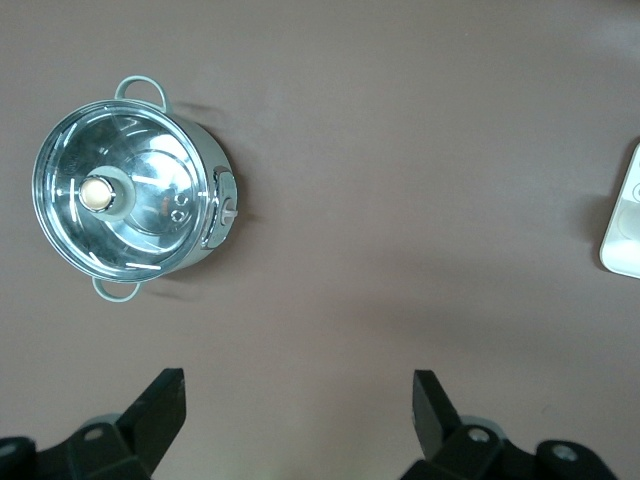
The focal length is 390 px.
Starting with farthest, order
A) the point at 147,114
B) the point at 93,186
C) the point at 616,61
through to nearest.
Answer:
1. the point at 616,61
2. the point at 147,114
3. the point at 93,186

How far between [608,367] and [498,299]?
0.723 ft

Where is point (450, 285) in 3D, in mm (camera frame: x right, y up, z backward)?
(211, -68, -641)

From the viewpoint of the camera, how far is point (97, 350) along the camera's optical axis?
69.2 cm

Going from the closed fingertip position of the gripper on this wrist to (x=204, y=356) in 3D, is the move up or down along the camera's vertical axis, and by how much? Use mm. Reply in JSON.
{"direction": "down", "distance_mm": 136}

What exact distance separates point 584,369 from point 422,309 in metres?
0.29

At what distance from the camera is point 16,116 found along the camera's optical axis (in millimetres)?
643

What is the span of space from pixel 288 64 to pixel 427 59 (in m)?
0.22

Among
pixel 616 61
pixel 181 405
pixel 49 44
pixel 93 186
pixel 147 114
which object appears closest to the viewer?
pixel 181 405

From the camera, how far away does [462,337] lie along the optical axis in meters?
0.65

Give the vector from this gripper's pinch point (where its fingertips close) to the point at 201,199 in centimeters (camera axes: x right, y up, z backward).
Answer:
(-15.2, 12.2, -35.2)

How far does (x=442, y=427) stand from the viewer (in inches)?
4.46

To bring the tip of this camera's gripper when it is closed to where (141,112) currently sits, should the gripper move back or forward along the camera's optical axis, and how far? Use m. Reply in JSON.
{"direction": "forward", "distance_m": 0.338}

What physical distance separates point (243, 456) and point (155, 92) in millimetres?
651

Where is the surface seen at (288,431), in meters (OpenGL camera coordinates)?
(-0.062, -0.335, -0.691)

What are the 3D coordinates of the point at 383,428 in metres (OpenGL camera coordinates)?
(0.106, -0.325, -0.680)

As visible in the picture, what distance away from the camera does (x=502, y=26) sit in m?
0.58

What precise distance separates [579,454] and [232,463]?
73.8cm

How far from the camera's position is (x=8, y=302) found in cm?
68.9

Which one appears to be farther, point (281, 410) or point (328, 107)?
point (281, 410)

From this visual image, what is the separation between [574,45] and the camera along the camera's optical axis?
1.910ft

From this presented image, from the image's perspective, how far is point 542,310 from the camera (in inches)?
25.10

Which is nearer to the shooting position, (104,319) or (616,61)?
(616,61)

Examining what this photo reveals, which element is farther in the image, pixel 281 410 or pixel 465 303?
pixel 281 410

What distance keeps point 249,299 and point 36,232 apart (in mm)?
390

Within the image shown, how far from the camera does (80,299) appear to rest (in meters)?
0.68

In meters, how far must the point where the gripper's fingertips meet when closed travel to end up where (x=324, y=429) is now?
0.59
